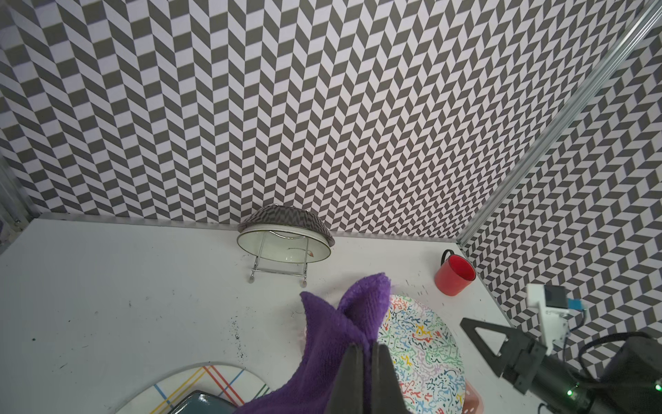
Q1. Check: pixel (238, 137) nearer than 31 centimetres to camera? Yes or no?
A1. no

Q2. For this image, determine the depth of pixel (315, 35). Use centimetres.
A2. It's 39.1 centimetres away.

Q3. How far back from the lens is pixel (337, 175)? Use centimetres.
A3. It's about 58.9 centimetres away.

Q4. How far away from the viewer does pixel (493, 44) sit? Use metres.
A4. That's 0.471 metres.

